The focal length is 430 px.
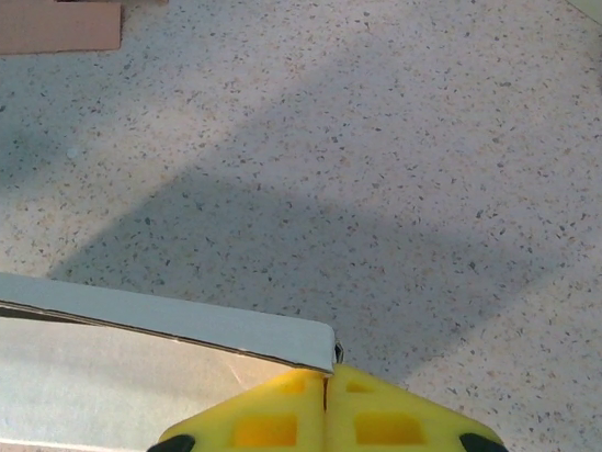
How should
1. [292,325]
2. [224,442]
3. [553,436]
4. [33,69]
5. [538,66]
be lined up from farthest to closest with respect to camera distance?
[33,69], [538,66], [553,436], [292,325], [224,442]

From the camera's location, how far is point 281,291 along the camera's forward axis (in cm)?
23.8

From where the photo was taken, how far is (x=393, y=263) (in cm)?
24.0

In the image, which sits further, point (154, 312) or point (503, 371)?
point (503, 371)

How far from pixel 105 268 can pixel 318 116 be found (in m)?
0.157

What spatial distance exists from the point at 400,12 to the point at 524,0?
9.0cm

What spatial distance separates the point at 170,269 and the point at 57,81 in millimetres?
162

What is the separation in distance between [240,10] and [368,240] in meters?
0.196

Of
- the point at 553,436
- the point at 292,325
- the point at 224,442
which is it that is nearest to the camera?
the point at 224,442

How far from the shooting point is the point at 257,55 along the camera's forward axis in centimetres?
29.7

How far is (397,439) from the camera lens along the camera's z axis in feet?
0.234

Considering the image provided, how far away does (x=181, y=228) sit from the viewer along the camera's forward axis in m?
0.255

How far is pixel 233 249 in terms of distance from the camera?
0.248m

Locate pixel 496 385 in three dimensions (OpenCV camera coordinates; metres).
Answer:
(0.100, 0.082, 0.214)

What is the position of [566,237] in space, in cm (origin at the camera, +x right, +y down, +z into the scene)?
(15.3, 0.7, 23.9)

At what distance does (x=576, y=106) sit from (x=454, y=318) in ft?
0.538

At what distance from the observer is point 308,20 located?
1.002ft

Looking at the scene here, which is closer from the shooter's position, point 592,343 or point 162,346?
point 162,346

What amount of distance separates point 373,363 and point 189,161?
162mm

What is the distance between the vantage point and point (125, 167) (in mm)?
271

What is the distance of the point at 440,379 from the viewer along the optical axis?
0.712 ft

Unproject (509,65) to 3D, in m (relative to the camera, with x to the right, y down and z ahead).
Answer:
(0.140, -0.108, 0.282)

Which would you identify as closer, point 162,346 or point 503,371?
point 162,346
